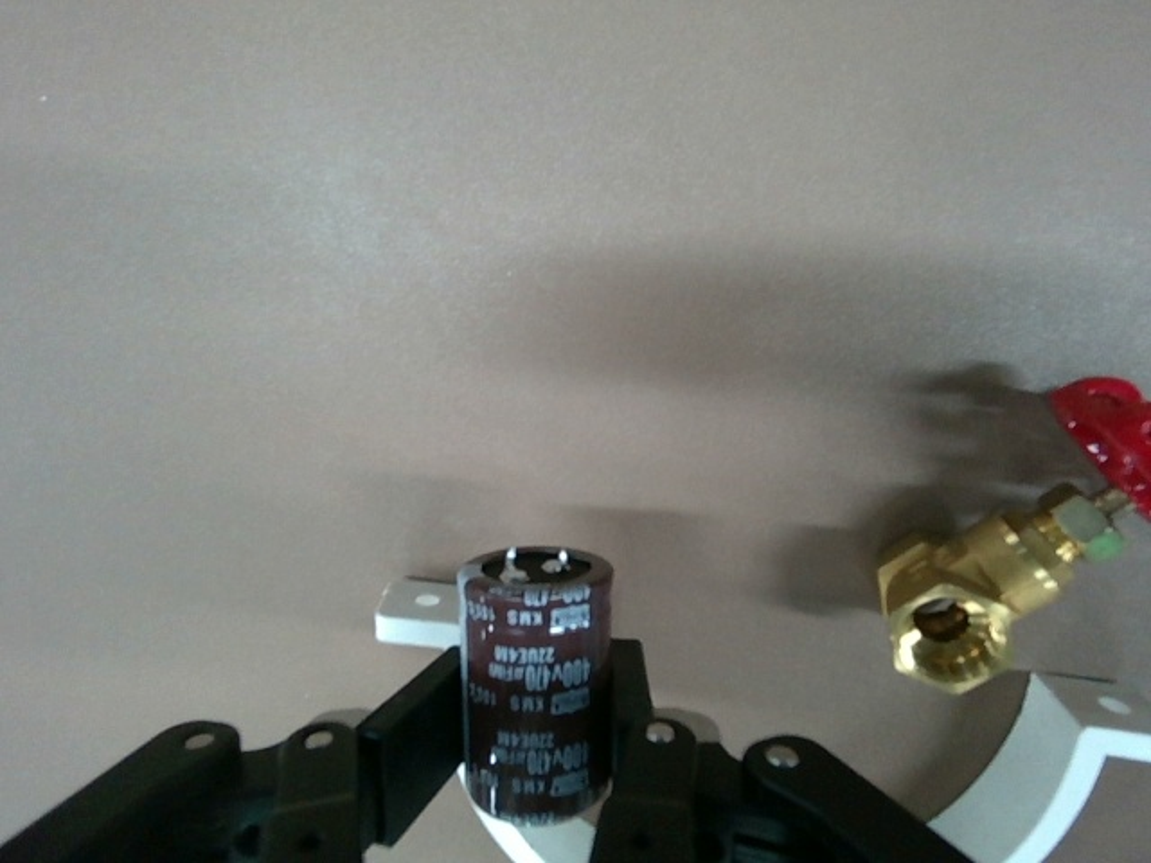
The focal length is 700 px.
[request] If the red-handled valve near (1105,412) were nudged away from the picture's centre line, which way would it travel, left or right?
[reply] right
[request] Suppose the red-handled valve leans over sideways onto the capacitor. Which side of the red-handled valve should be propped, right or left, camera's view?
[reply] left
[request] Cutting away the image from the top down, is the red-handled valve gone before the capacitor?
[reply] yes
